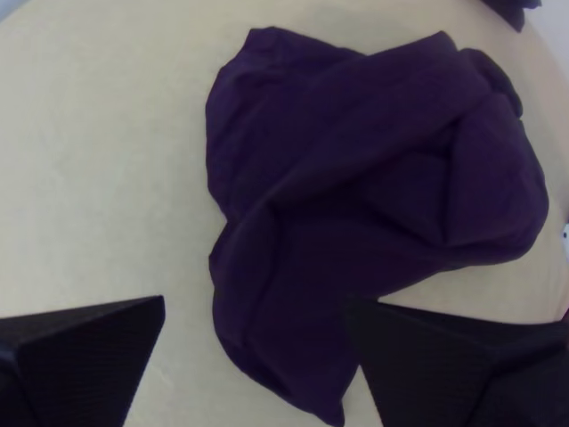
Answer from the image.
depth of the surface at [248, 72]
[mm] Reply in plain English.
The depth of the surface at [248, 72] is 220mm.
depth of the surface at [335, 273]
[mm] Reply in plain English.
The depth of the surface at [335, 273] is 214mm.
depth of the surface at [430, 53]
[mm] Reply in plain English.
The depth of the surface at [430, 53] is 193mm.
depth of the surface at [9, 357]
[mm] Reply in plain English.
The depth of the surface at [9, 357] is 32mm.
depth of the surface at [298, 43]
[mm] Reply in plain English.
The depth of the surface at [298, 43] is 236mm.
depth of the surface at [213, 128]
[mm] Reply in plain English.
The depth of the surface at [213, 128] is 221mm.
